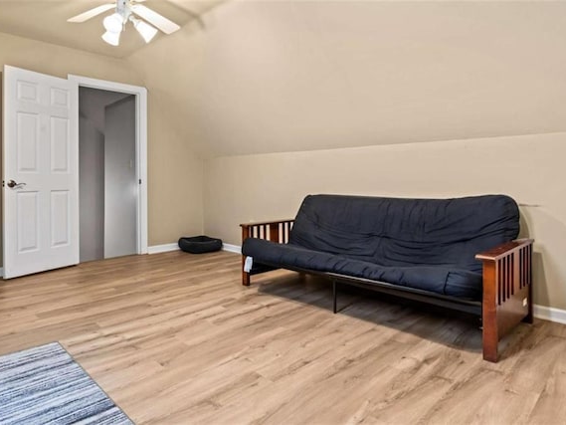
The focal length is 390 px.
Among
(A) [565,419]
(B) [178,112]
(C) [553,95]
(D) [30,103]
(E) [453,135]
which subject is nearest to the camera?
(A) [565,419]

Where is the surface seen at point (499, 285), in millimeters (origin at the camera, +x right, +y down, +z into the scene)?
(1176, 394, 2133)

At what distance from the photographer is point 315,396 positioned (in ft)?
5.67

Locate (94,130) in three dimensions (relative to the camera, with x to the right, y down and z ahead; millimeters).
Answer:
(-2739, -1181, 5547)

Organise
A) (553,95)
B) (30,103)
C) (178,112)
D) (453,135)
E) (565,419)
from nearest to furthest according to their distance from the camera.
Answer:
(565,419), (553,95), (453,135), (30,103), (178,112)

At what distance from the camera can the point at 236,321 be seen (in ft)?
8.52

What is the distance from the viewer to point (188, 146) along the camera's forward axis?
532 cm

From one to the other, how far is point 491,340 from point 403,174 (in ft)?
5.56

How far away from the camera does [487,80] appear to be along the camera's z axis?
2577mm

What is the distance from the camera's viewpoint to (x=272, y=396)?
1.72 metres

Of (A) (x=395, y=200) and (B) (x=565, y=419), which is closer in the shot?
(B) (x=565, y=419)

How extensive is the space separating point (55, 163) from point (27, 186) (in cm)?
36

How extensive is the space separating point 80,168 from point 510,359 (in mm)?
5540

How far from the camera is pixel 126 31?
369 centimetres

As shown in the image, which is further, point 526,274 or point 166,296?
point 166,296

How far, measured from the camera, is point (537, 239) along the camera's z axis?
2.72m

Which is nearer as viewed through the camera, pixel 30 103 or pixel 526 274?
pixel 526 274

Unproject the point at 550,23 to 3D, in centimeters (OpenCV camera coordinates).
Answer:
(145, -102, 214)

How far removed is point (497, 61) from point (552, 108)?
1.55ft

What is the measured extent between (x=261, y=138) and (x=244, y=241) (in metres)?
1.49

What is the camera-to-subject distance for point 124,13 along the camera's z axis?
289 cm

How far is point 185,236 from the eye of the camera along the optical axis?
17.6 feet

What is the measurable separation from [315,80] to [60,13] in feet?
7.42
